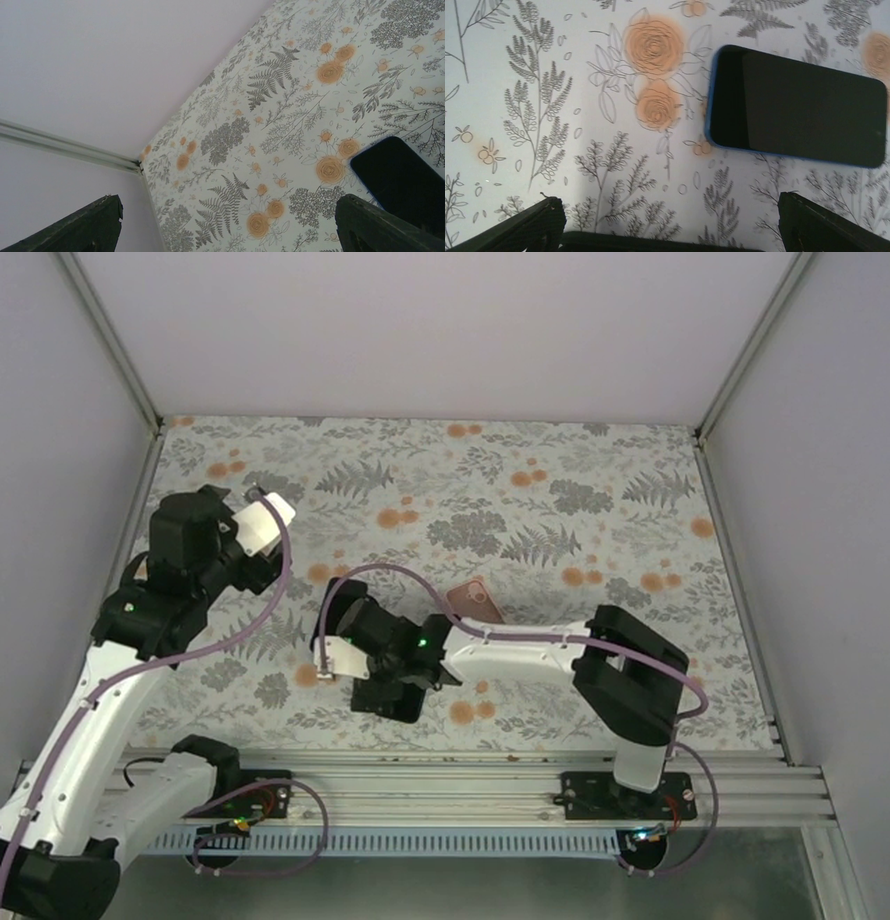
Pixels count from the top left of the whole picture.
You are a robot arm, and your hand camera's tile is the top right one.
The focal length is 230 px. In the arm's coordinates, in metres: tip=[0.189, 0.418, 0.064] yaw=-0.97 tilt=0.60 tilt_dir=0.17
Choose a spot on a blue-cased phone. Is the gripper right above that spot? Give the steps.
Blue-cased phone: pixel (796, 107)
Going straight down, the gripper lands at: (652, 188)
Error right in the picture ≈ 0.102 m
Error up in the picture ≈ 0.054 m
Picture right, in the arm's axes = (cos(yaw), sin(yaw)) = (cos(-0.97), sin(-0.97)) = (0.565, -0.825)
Picture up, in the arm's axes = (-sin(yaw), cos(yaw)) = (0.825, 0.565)
Move = error right × picture right + error up × picture up = 0.102 × (0.565, -0.825) + 0.054 × (0.825, 0.565) = (0.102, -0.054) m
Goal = tip + move = (0.189, 0.418) + (0.102, -0.054) = (0.291, 0.364) m
Distance to move = √(0.102² + (-0.054)²) = 0.115 m
Lined up (within 0.02 m)? 0.115 ≥ 0.02, so no
